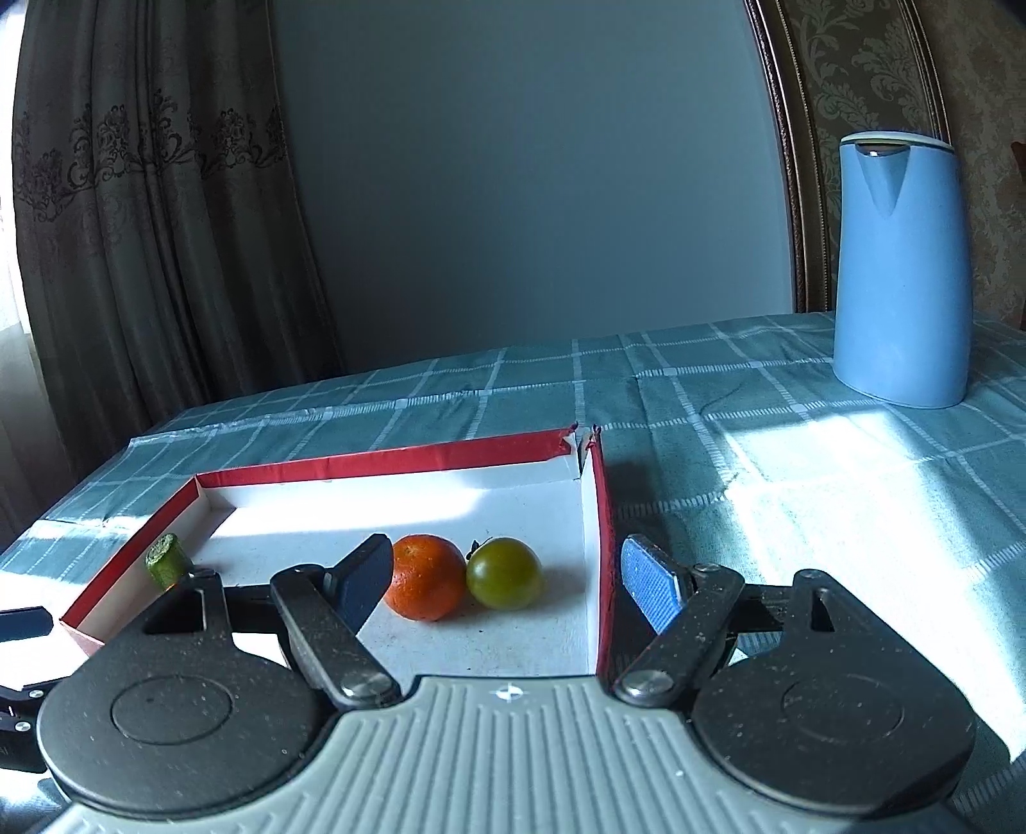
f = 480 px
- In comparison with the blue kettle, is the large green tomato at column 504, row 568 positioned left or right in the photo?
= left
- Which way along the image's horizontal axis does the blue kettle need to go to meet the orange at column 429, row 568? Reply with left or right.
= left
- Is the width of the large green tomato at column 504, row 568 over 7 centimetres? Write 1 for yes and 0 for no.
= 0
- If someone slid the blue kettle over to the orange at column 429, row 568, would it travel up or down in the frame?
= down
- Toward the large green tomato at column 504, row 568 in the image: is the blue kettle moved up or down?
= down
